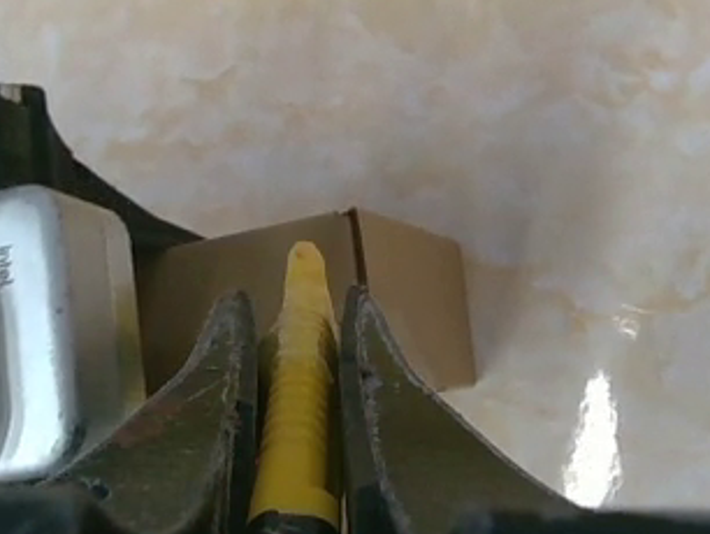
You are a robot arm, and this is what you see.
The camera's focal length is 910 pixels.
If you stretched a string from the point at x=75, y=361 straight to the point at x=639, y=298, how long would it be?
A) 2.5 cm B) 5.1 cm C) 21.5 cm D) 10.4 cm
=> C
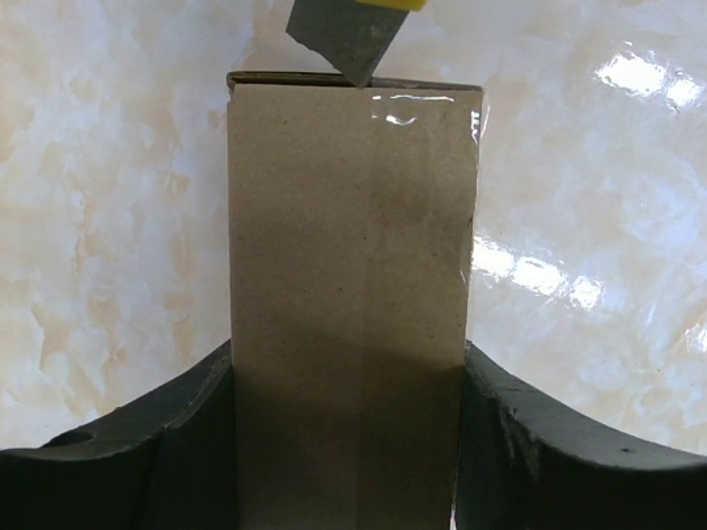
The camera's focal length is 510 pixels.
If you stretched a string from the point at x=25, y=291 straight to the point at x=608, y=148, how long would it be?
A) 16.1 cm B) 23.4 cm
=> B
